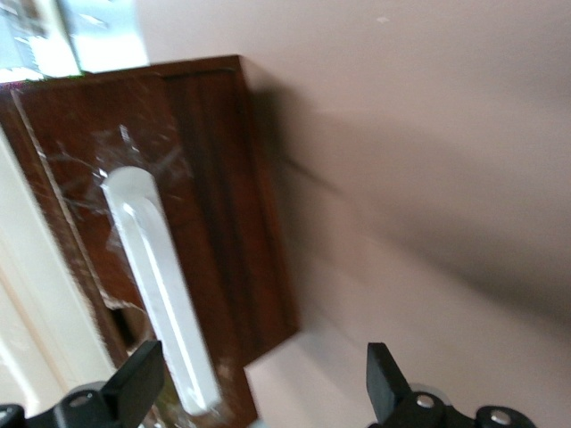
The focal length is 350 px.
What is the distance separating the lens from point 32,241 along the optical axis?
0.944 feet

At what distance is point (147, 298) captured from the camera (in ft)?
0.882

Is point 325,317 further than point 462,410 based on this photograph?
Yes

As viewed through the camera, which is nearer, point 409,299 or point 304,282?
point 409,299

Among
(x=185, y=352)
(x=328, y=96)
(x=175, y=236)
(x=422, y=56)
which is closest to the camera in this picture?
(x=422, y=56)

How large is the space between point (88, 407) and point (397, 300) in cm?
23.8

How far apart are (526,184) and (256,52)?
25.1 centimetres

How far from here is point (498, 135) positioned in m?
0.176

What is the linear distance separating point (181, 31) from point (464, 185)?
394 mm

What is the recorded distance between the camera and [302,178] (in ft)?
1.093

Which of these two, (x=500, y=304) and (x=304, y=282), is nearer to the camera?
(x=500, y=304)

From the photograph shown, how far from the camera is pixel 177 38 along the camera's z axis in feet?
1.461

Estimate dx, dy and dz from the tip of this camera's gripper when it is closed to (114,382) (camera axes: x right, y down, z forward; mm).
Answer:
(-45, 1, -51)

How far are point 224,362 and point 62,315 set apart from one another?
0.180 metres

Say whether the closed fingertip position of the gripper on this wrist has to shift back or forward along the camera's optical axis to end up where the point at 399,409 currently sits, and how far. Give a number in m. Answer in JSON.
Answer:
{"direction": "back", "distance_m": 0.062}

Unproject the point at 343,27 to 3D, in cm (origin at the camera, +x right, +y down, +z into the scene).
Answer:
(3.7, -12.8, 22.9)

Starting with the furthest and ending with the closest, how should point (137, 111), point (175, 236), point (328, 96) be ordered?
1. point (175, 236)
2. point (137, 111)
3. point (328, 96)

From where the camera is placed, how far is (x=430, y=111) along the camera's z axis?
20.2cm

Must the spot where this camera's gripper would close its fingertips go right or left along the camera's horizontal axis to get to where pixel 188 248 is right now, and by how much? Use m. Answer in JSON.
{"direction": "left", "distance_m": 0.093}

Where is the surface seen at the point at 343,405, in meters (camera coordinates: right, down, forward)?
(0.070, 0.238, 0.440)

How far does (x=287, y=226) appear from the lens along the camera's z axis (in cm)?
39.0

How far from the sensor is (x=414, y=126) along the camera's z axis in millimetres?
214

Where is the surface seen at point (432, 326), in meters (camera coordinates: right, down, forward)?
(0.110, 0.082, 0.262)

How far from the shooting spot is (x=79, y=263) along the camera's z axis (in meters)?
0.310

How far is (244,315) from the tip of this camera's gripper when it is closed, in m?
0.262

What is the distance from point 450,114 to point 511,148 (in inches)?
1.47

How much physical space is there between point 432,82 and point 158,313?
0.252m
